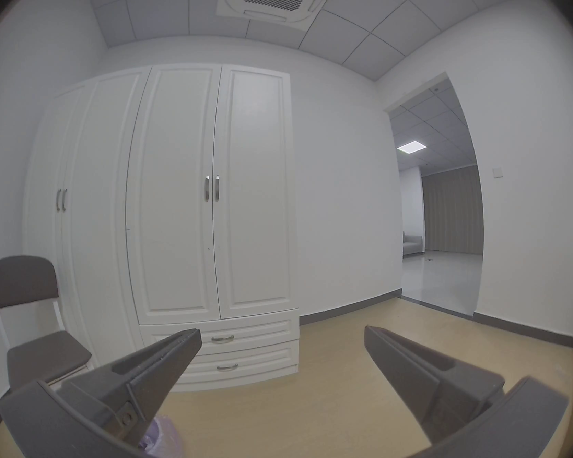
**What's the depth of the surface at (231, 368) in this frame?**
29.0 inches

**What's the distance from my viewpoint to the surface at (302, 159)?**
59.4 inches

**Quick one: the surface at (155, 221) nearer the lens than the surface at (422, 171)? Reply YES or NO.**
YES

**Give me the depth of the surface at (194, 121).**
28.2 inches

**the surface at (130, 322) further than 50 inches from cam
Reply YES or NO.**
NO

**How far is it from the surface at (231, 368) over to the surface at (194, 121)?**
48.9 inches

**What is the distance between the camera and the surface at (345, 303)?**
65.4 inches

